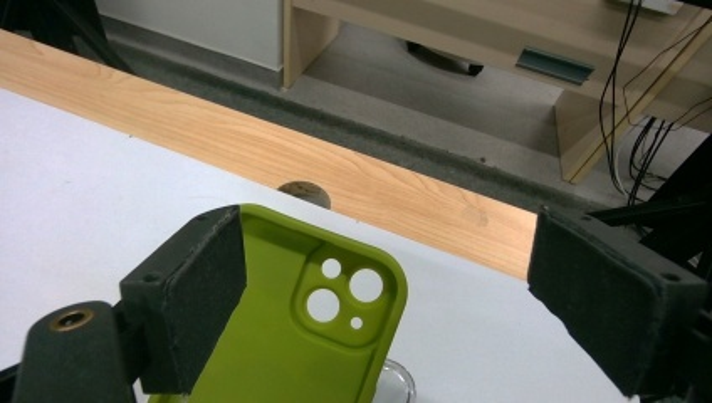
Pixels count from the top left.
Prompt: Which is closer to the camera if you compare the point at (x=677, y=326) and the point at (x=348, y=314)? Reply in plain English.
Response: Looks like the point at (x=677, y=326).

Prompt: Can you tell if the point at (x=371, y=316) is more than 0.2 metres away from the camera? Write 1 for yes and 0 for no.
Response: 0

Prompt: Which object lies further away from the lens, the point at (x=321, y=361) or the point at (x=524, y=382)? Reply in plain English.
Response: The point at (x=524, y=382) is more distant.

